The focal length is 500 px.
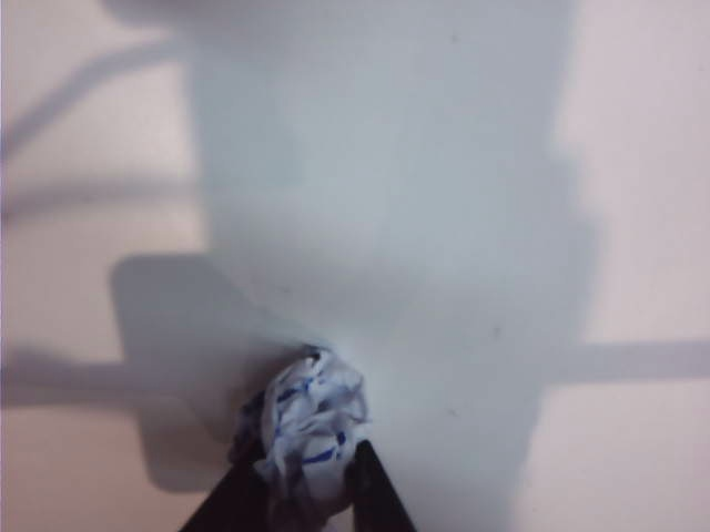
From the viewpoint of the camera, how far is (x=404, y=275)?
11.0 centimetres

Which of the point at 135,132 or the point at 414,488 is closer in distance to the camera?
the point at 135,132

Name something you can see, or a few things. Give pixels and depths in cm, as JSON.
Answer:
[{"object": "paper ball", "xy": [305, 427], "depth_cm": 9.9}]

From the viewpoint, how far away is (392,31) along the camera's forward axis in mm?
90

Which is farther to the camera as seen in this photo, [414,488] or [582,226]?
[414,488]

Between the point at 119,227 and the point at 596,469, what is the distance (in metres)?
0.134

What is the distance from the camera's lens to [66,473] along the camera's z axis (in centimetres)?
12.4

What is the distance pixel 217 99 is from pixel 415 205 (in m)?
0.043

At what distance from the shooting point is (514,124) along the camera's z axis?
99mm

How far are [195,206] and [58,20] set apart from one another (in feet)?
0.125

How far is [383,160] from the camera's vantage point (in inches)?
3.92

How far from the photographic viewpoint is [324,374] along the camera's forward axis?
0.106 metres

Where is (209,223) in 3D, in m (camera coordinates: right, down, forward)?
(-0.031, -0.008, 0.102)

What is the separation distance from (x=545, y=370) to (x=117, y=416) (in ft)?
0.337

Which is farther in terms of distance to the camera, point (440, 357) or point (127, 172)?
point (440, 357)

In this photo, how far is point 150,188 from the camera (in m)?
0.098

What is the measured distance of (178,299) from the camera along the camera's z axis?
0.108 meters

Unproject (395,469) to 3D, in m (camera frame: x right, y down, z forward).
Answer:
(0.009, 0.054, 0.133)
